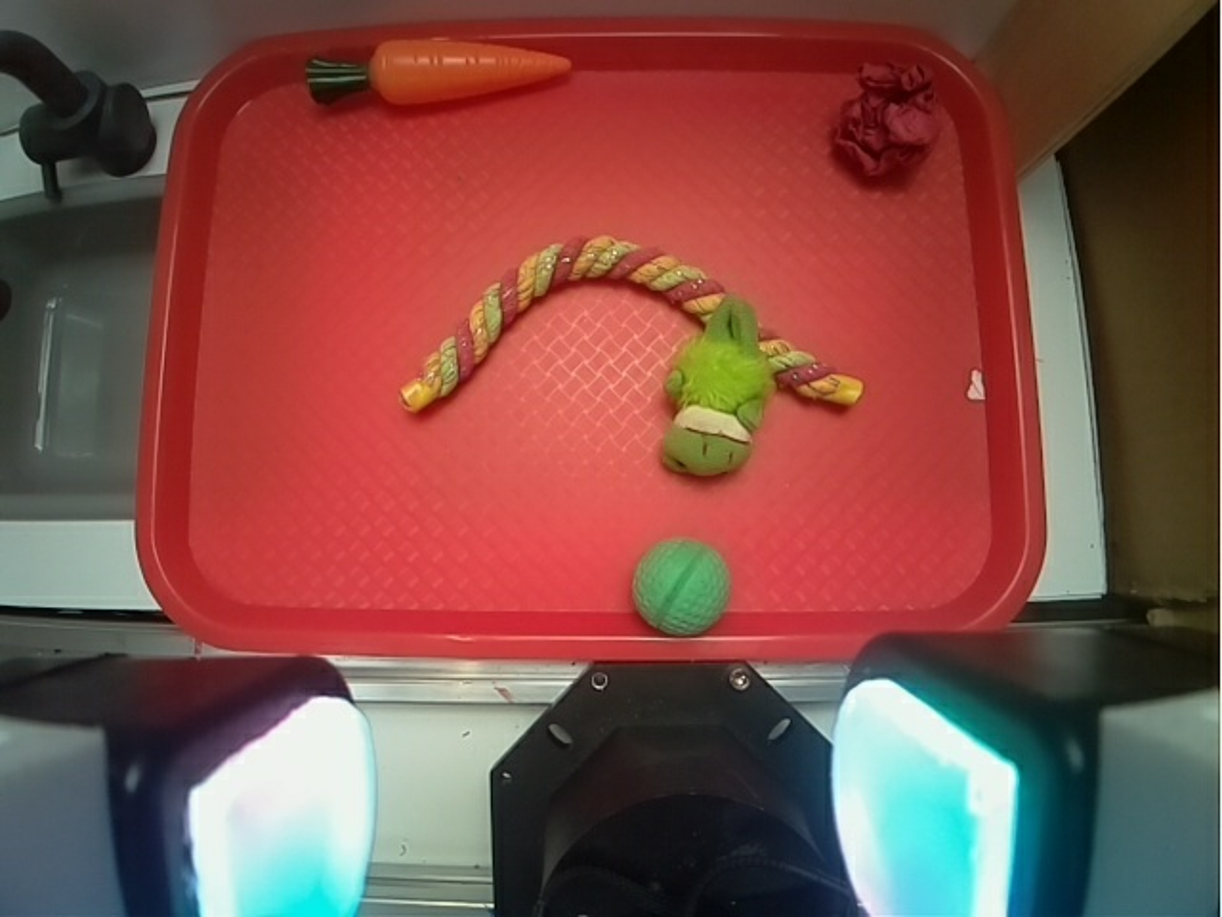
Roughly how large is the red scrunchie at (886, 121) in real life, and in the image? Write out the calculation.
Real span ≈ 5.8 cm
Edges: (863, 178), (916, 66)
Span in pixels = √((916 - 863)² + (178 - 66)²) = 124 px
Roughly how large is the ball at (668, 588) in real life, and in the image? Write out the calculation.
Real span ≈ 3.9 cm
Edges: (632, 588), (730, 588)
Span in pixels = 730 - 632 = 98 px
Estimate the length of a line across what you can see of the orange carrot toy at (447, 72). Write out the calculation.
Real span ≈ 12.6 cm
Edges: (306, 72), (564, 72)
Span in pixels = 564 - 306 = 258 px
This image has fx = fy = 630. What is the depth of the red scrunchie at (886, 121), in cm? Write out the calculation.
Distance from the camera = focal length · real span / span in pixels = 630 · 5.8 / 124 = 29.5 cm
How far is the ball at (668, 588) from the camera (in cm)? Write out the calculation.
Distance from the camera = focal length · real span / span in pixels = 630 · 3.9 / 98 = 25.1 cm
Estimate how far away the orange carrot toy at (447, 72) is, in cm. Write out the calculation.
Distance from the camera = focal length · real span / span in pixels = 630 · 12.6 / 258 = 30.8 cm
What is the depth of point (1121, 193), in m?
0.260
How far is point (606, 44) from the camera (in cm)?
29.5
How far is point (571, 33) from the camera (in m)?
0.291
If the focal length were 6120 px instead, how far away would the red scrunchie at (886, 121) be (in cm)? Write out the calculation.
Distance from the camera = focal length · real span / span in pixels = 6120 · 5.8 / 124 = 286.3 cm
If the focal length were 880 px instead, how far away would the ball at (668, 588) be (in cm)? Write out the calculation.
Distance from the camera = focal length · real span / span in pixels = 880 · 3.9 / 98 = 35.0 cm
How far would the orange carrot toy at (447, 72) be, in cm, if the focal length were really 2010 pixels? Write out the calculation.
Distance from the camera = focal length · real span / span in pixels = 2010 · 12.6 / 258 = 98.2 cm
